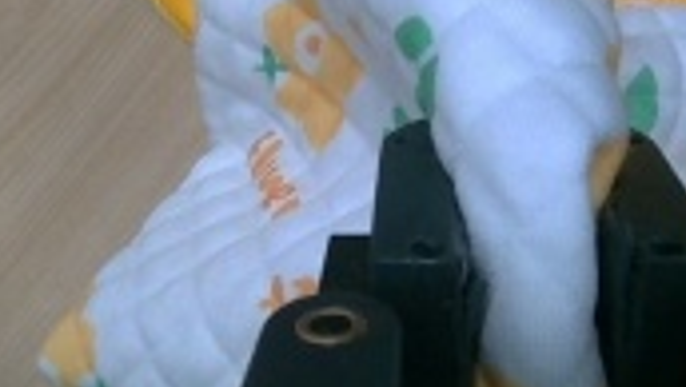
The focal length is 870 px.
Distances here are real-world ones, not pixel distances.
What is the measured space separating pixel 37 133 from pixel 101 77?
0.03 metres

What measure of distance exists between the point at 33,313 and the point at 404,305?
0.25 metres

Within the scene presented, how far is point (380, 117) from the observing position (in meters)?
0.12

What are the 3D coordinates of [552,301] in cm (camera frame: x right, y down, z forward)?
(2.1, 1.0, 8.4)

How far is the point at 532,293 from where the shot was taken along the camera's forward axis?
8.4 centimetres

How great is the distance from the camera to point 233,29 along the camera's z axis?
15.5 cm

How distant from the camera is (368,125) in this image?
0.12m

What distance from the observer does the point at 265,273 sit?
11.7 cm

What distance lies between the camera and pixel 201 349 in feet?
0.38

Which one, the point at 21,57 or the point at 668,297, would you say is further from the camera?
the point at 21,57

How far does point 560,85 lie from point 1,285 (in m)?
0.26

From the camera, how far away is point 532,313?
0.276 feet

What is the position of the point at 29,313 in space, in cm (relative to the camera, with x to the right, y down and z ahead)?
(-10.2, 3.9, 29.8)

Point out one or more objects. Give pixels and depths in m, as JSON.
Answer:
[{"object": "quilted cloth", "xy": [456, 61], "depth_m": 0.091}]

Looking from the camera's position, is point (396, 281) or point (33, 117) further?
point (33, 117)

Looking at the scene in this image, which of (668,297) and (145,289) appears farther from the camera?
(145,289)

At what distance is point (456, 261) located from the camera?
7.8 centimetres
